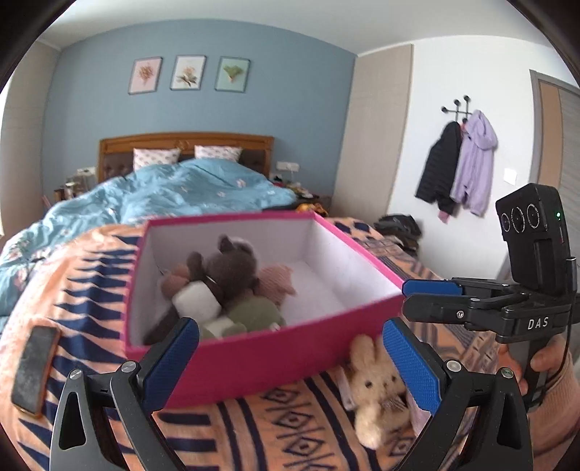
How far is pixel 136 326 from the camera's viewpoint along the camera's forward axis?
6.08 inches

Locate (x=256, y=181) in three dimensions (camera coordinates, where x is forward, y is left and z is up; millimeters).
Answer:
(1710, 287, 597)

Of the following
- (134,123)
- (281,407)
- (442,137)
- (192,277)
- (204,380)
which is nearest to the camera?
(204,380)

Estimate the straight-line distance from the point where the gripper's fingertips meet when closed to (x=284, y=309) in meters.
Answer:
0.205

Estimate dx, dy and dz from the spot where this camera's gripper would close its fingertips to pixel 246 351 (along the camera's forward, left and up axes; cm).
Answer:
(2.5, 3.4, -3.7)

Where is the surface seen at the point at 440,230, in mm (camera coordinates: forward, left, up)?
(1423, -1127, 194)

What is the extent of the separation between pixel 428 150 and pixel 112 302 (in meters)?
2.005

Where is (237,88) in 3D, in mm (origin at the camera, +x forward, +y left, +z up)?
(1685, 535, 1643)

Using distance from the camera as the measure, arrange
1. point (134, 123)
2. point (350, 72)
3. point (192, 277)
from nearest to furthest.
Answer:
1. point (192, 277)
2. point (134, 123)
3. point (350, 72)

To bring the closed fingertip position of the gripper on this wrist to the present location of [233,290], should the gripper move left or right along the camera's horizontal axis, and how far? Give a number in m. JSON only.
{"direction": "left", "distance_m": 0.065}

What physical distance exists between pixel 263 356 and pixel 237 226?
0.241 m

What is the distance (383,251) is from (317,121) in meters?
2.120

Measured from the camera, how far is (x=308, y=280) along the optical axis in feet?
1.330

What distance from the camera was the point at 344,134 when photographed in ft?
7.493

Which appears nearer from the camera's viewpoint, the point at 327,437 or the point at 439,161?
the point at 327,437

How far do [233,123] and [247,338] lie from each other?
225.1 cm

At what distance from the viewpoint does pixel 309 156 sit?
7.553 feet

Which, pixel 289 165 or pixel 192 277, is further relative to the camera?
pixel 289 165

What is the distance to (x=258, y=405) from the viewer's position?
0.192m

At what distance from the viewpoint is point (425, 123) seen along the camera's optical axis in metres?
1.353

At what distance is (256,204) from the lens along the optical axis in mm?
1274

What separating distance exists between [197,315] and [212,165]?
1686 millimetres

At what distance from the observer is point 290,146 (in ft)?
7.130

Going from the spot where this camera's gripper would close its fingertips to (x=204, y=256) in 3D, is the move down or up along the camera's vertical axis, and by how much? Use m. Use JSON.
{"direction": "up", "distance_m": 0.034}

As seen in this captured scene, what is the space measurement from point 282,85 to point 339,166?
1.152m

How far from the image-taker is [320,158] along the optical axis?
236.2 cm

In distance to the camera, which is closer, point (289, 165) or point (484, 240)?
point (484, 240)
